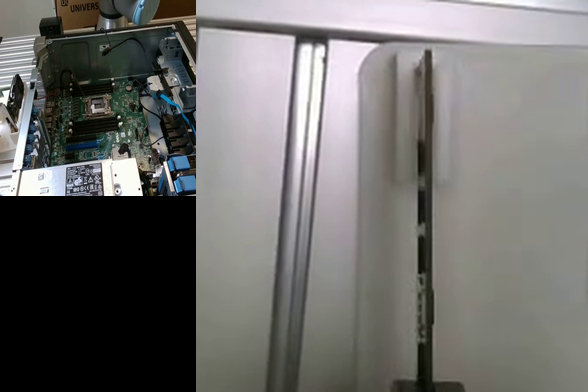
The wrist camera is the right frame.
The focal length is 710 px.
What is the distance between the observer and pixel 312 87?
0.22 m

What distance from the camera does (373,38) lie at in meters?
0.22

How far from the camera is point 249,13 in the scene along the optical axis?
0.21 m

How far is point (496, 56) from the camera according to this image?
0.693 feet

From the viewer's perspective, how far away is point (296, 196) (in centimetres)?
21.7

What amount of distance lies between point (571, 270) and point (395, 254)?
5.3 centimetres

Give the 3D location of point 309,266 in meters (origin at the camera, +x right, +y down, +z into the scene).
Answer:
(-0.025, 0.021, 0.218)

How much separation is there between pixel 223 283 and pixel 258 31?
0.08m

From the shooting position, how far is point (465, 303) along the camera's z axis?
0.21 metres

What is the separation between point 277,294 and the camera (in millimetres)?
219

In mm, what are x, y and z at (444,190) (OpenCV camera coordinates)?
(15, -2, 212)

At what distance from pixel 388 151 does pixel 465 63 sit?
35 mm

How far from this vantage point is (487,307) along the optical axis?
0.701ft

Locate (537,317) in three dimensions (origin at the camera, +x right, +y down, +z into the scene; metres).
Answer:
(0.043, 0.036, 0.214)

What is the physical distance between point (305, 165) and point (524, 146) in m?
0.07

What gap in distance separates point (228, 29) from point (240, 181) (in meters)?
0.05

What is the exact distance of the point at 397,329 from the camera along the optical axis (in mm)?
213

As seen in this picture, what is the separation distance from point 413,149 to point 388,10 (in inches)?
1.91
